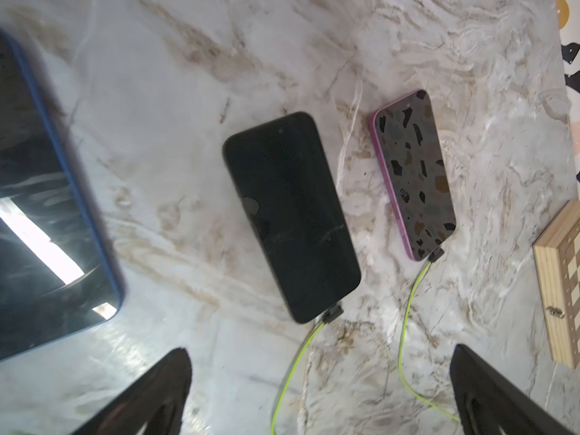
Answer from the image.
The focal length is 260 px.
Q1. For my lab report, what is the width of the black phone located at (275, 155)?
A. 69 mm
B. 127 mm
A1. A

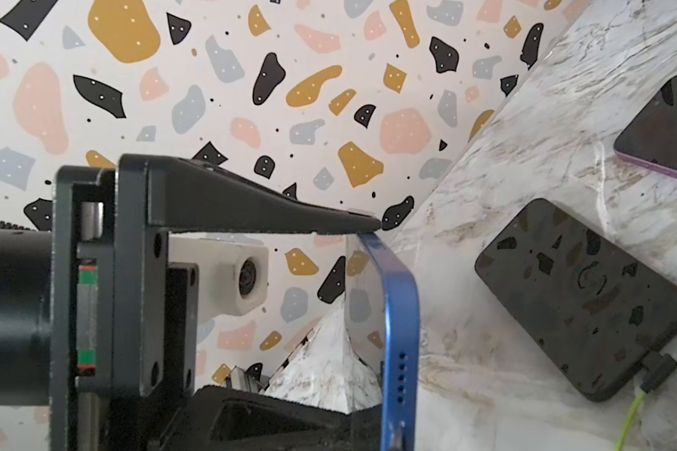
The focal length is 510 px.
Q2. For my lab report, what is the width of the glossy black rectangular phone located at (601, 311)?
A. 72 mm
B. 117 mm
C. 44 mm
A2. A

